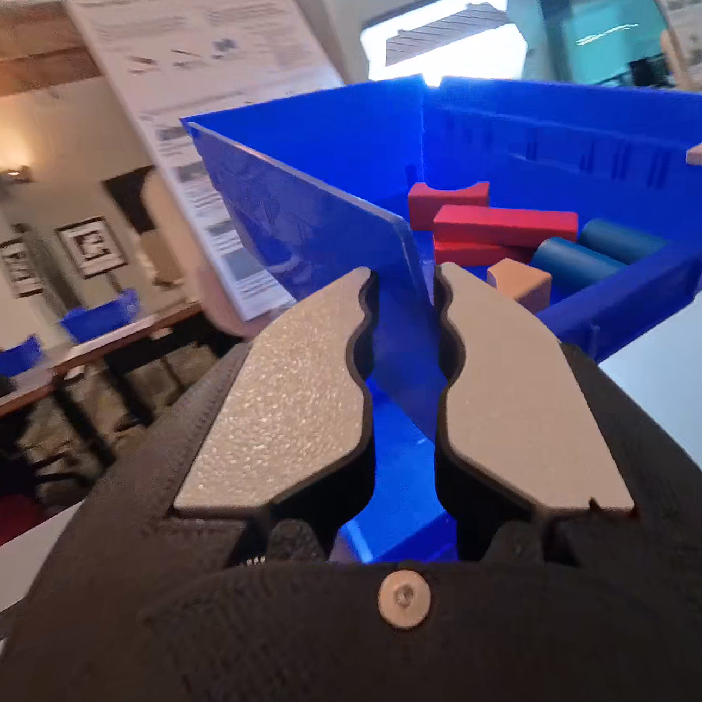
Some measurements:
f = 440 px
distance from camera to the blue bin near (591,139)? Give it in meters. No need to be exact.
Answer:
0.24 m.
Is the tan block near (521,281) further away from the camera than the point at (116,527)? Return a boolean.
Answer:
True
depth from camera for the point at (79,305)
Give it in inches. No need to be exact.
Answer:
203 in.
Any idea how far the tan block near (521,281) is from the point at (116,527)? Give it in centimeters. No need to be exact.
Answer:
18 cm.
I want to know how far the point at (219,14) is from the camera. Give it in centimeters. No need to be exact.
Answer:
57 cm.
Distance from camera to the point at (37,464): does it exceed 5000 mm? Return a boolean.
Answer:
False
